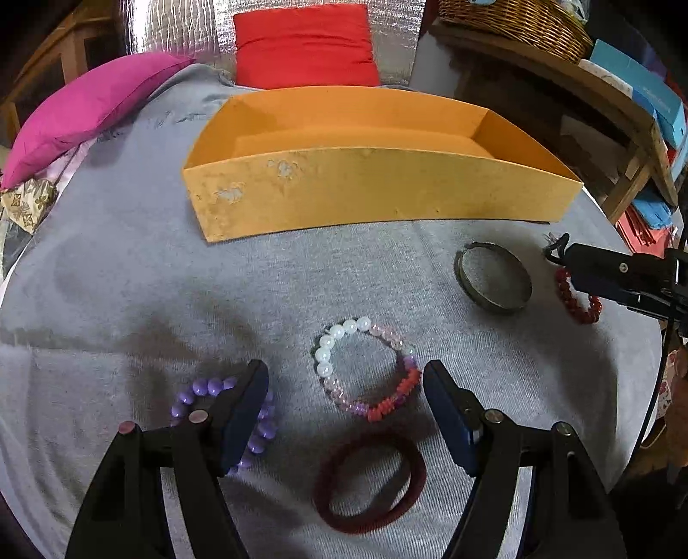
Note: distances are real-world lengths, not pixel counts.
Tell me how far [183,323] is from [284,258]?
77mm

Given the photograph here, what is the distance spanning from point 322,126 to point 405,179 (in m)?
0.198

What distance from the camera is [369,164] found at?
14.4cm

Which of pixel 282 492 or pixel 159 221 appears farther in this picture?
pixel 159 221

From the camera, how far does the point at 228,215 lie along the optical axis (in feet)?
0.505

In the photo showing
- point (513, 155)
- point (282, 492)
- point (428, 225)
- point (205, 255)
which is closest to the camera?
point (282, 492)

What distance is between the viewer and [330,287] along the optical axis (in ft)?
0.517

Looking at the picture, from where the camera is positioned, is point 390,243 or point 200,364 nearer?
point 200,364

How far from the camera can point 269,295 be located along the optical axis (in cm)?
15.3

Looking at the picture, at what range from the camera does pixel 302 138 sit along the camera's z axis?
10.55 inches

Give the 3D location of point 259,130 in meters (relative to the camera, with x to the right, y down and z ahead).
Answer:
(-0.104, -0.205, 0.271)

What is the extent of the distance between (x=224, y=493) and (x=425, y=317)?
146 mm

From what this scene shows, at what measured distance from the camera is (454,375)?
0.426ft

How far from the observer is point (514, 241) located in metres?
0.196

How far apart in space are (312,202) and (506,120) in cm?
32.6

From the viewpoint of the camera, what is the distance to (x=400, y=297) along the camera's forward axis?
0.156m

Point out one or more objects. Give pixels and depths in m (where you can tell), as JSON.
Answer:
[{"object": "orange box", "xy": [378, 197], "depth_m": 0.168}, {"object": "purple bead bracelet", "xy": [215, 387]}, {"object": "white-and-pink bead bracelet", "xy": [365, 369]}, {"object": "dark red hair band", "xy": [370, 481]}, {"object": "grey cloth", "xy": [128, 280], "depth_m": 0.153}]

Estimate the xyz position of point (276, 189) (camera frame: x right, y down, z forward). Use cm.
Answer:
(-4.0, -6.4, 14.7)
